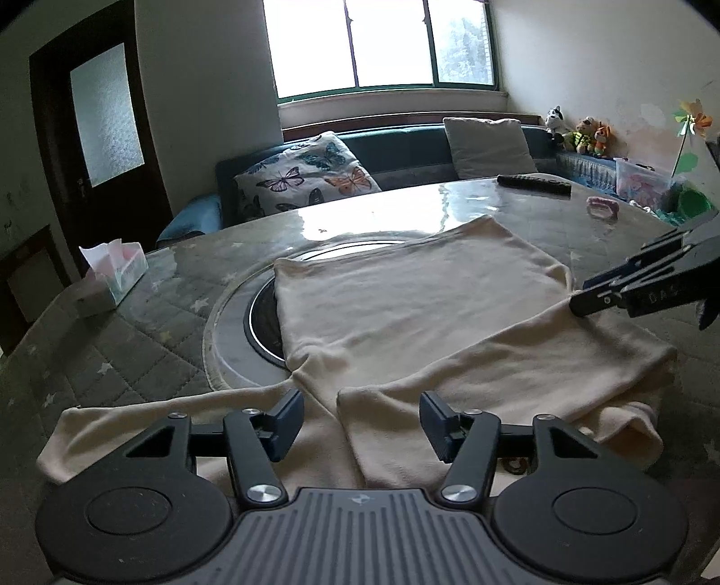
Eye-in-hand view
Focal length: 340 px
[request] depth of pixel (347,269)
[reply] Depth: 362 millimeters.
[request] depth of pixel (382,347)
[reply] Depth: 250 millimeters.
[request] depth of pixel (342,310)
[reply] Depth: 299 millimeters.
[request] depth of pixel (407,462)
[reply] Depth: 157 millimeters.
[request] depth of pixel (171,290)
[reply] Depth: 389 millimeters.
